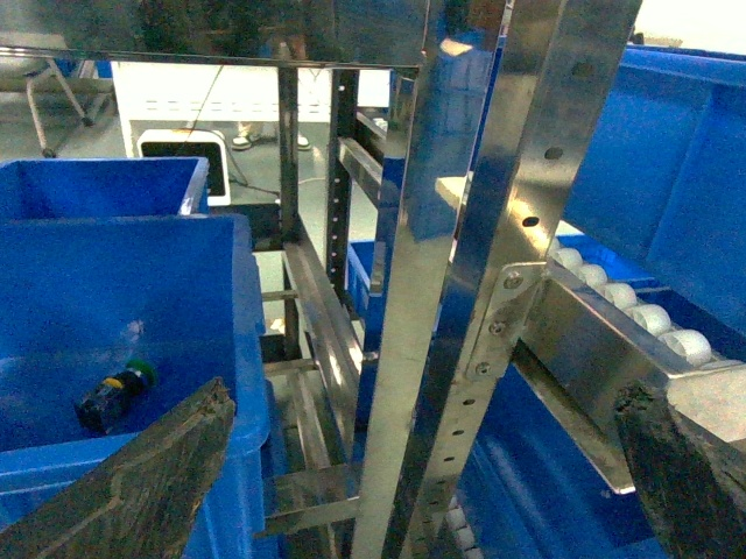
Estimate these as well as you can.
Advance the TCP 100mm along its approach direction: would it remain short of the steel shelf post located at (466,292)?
Yes

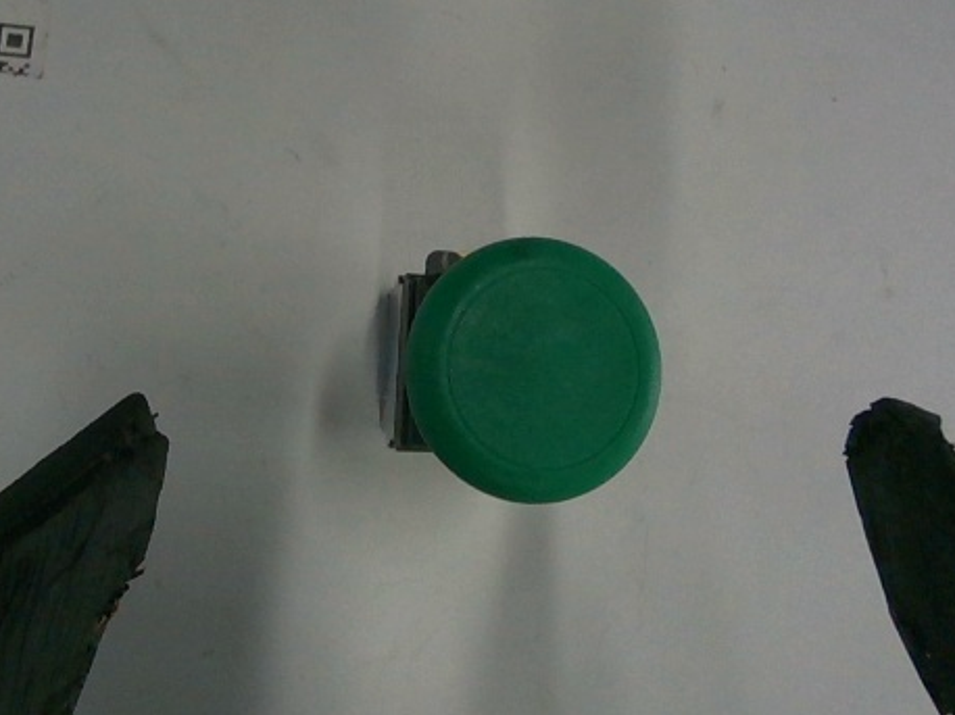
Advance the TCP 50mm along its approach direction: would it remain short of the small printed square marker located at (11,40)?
Yes

